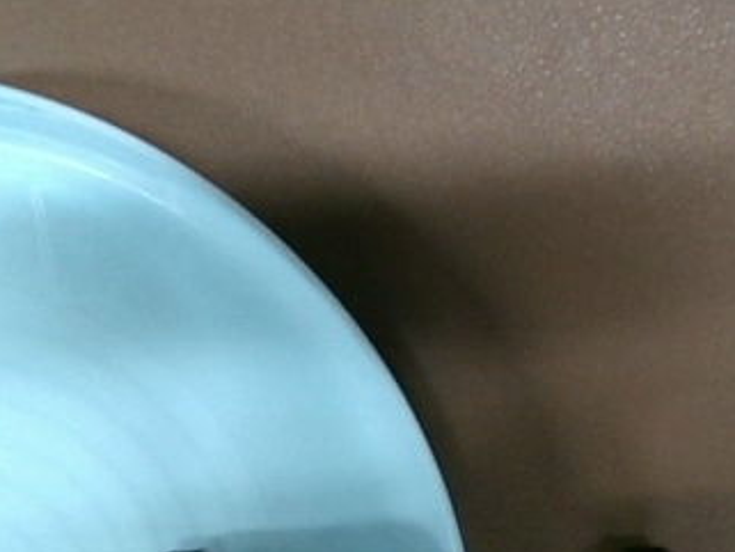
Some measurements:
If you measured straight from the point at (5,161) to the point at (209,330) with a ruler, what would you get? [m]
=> 0.044 meters
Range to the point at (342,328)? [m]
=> 0.147 meters
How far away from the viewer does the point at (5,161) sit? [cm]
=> 15.5 centimeters
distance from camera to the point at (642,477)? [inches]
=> 5.8 inches
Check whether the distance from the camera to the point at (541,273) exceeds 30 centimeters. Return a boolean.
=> false
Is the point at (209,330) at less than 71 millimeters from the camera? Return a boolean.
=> false
